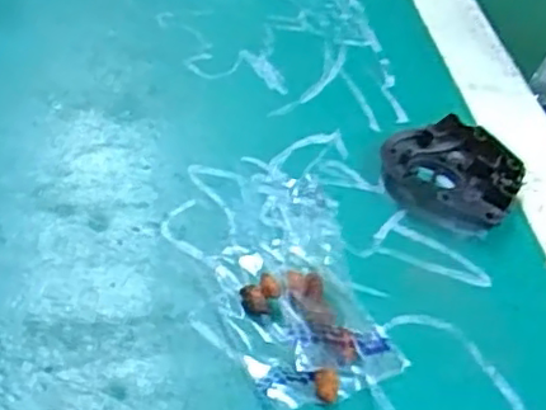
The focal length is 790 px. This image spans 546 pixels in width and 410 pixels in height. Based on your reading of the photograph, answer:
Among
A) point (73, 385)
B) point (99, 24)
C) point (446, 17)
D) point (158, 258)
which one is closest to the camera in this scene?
point (73, 385)

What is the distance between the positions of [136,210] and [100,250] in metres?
0.026

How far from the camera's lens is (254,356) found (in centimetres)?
28.6

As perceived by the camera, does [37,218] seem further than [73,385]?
Yes

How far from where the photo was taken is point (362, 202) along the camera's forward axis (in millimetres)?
348

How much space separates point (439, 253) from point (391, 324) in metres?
0.045

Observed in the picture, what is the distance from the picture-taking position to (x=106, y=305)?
0.958 feet

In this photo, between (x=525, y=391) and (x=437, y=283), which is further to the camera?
(x=437, y=283)

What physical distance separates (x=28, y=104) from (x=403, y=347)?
20.4 centimetres

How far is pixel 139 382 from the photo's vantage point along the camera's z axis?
0.896 feet

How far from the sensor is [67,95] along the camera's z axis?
368 millimetres

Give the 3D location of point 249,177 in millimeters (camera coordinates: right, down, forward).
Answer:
(-11, -12, 349)

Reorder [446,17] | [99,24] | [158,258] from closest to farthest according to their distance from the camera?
[158,258], [99,24], [446,17]

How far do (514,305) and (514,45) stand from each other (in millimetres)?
266

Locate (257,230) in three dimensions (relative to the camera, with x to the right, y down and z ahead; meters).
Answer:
(-0.007, 0.011, 0.329)

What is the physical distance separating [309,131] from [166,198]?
8.3cm

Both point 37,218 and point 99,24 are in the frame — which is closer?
point 37,218

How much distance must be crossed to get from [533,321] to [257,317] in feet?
0.357

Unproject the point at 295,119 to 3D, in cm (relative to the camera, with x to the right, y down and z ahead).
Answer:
(1.1, -4.1, 38.0)

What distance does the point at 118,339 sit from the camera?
28.3 cm

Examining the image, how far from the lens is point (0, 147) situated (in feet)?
1.128

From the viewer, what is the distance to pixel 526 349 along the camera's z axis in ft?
0.996

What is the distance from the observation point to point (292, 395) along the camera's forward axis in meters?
0.276
